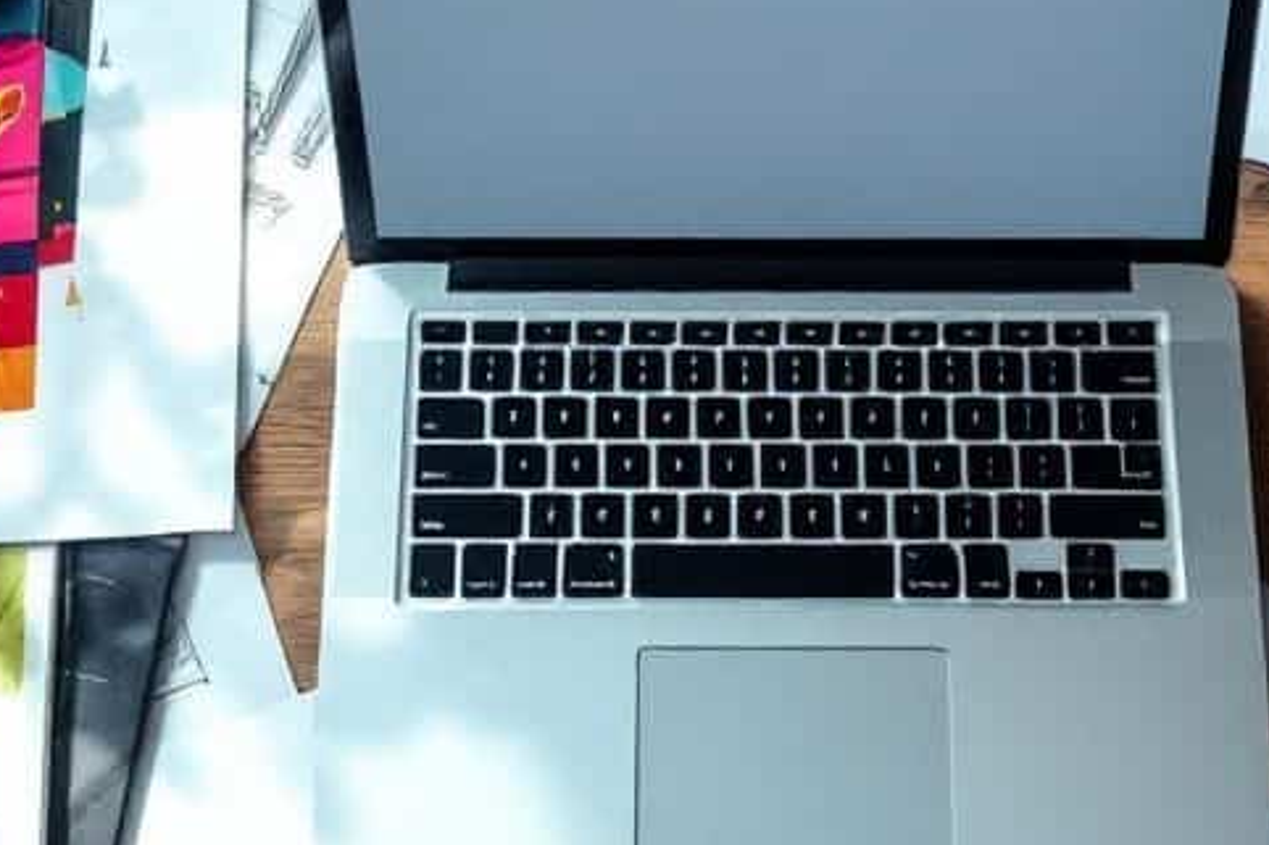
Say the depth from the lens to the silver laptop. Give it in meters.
1.49
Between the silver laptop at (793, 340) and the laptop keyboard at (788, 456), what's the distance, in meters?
0.04
